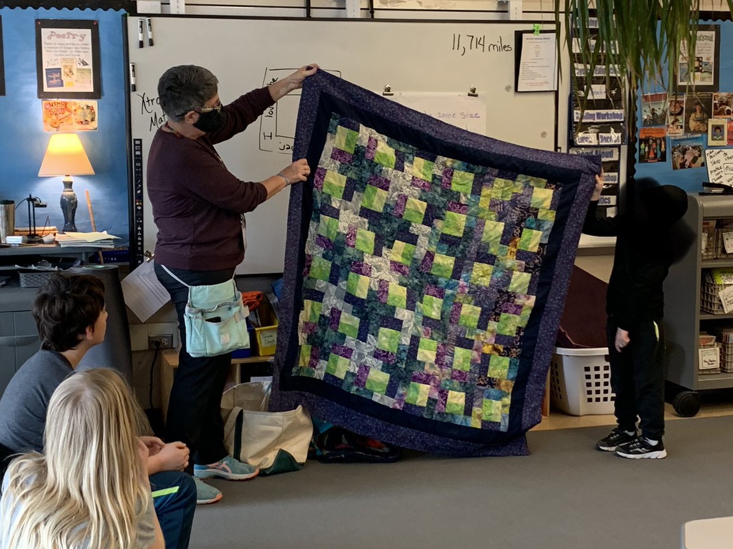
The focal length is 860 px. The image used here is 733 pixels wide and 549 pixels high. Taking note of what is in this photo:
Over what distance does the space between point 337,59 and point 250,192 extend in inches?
41.7

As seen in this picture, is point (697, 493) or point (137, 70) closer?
point (697, 493)

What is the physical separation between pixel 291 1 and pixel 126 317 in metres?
1.51

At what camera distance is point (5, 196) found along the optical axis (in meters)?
3.44

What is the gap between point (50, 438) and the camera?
60.3 inches

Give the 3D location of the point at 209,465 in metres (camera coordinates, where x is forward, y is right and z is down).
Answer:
(3.06, -0.56, 0.68)

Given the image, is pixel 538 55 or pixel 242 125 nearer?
pixel 242 125

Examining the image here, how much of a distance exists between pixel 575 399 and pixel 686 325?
61cm

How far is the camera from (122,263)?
358 cm

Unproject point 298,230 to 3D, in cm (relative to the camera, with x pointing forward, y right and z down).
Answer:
(311, -25, -16)

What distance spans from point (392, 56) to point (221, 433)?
1762 mm

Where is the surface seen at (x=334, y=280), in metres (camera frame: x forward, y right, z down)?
(3.18, -0.12, 0.02)

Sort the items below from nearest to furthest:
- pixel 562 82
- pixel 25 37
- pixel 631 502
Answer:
pixel 631 502 → pixel 25 37 → pixel 562 82

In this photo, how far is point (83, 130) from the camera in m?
3.48

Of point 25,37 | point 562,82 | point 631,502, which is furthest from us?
point 562,82

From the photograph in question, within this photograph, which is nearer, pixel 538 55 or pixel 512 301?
pixel 512 301

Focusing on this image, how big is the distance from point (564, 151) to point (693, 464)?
153 centimetres

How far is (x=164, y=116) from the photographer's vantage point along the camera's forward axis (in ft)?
11.5

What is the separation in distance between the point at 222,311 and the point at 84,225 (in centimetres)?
94

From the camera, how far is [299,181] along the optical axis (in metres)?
3.05

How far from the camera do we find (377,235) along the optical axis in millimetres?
3170

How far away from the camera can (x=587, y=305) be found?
4.05 m

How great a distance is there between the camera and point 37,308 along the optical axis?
7.53 feet
